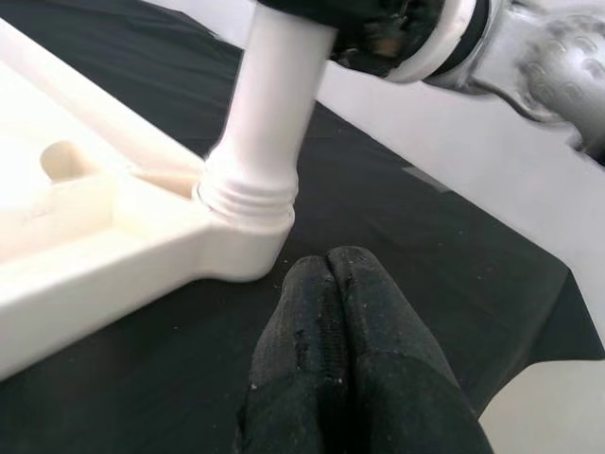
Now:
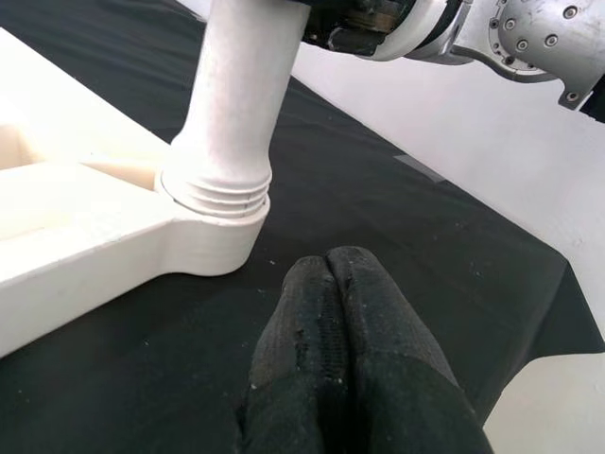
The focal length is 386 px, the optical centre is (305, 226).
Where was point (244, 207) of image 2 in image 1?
[270, 215]
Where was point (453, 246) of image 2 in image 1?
[457, 252]
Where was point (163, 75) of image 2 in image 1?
[187, 92]
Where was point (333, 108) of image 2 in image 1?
[344, 122]
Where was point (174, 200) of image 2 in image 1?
[208, 204]
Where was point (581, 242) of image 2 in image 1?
[580, 250]
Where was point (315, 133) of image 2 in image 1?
[327, 146]
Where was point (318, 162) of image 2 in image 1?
[330, 173]
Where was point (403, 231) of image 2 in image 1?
[409, 237]
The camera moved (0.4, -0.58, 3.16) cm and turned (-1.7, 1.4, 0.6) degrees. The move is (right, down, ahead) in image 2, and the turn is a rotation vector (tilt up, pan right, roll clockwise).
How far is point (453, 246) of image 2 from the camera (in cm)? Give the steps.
Match in image 1: (457, 252)
Lens distortion: small
Corrected for the turn = (457, 252) rotated by (1.7, -1.4, -0.6) degrees = (446, 239)
Shift in x = 446 - 453 = -7 px, too small to triangulate
Depth by eye: about 41.0 cm
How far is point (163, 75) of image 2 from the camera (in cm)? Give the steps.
Match in image 1: (187, 92)
Lens distortion: small
Corrected for the turn = (187, 92) rotated by (1.7, -1.4, -0.6) degrees = (174, 79)
Shift in x = 174 - 163 = 11 px
Pixels from centre = 174 - 305 = -131 px
Depth = (focal length * move right - pixels from centre * move ahead) / shift = (386 * 0.4 - (-131) * 3.16) / 11 = (154.4 - (-413.96)) / 11 = 568.36 / 11 = 51.7 cm
